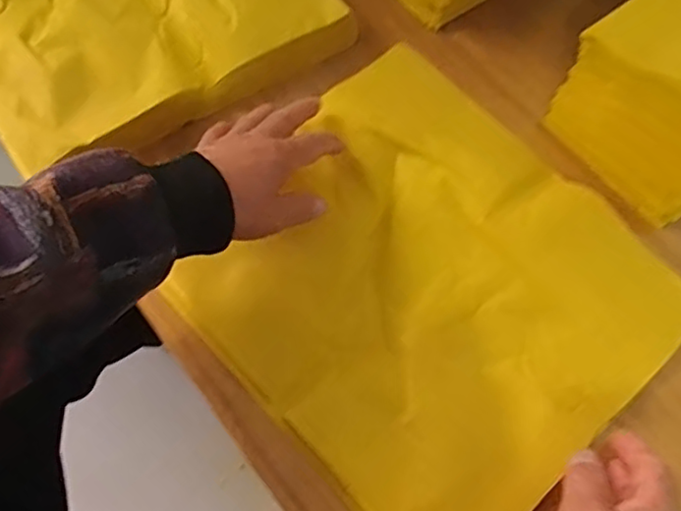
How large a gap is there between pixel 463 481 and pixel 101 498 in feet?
1.857

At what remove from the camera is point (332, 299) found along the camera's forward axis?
450 millimetres

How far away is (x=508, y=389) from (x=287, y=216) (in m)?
0.190

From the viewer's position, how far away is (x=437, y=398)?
16.98 inches

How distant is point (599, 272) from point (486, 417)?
0.473 feet

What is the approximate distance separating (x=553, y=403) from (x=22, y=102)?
1.416 feet

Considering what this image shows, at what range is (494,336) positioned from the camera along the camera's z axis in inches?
18.04

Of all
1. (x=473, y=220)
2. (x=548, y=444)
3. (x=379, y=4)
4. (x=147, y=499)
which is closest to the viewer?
(x=548, y=444)

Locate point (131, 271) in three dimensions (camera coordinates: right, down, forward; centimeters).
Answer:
(-11.3, 0.9, 33.3)

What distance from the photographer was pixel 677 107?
1.508 ft

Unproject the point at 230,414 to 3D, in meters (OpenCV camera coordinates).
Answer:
(-0.074, 0.106, 0.415)

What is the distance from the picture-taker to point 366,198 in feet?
1.576

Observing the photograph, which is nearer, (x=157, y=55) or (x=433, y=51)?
(x=157, y=55)

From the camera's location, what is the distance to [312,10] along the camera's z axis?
53.1 centimetres

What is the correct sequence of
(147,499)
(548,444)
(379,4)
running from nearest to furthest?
(548,444) < (379,4) < (147,499)

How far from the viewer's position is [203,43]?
1.638 ft

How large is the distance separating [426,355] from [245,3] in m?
0.309

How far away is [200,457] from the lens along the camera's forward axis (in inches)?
32.42

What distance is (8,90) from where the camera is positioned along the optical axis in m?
0.451

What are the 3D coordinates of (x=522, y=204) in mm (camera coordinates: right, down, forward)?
(133, -37, 497)

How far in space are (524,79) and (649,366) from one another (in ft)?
0.848

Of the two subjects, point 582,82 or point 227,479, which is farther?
point 227,479

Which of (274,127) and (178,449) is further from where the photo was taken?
(178,449)
